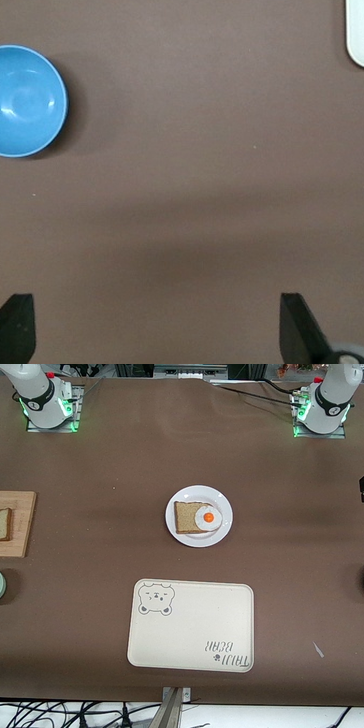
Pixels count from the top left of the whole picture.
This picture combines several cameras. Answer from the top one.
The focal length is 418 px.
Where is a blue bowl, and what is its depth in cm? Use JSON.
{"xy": [12, 101], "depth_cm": 54.0}
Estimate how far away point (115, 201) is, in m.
0.559
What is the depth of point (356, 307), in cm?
56.2
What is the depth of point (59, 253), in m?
0.568
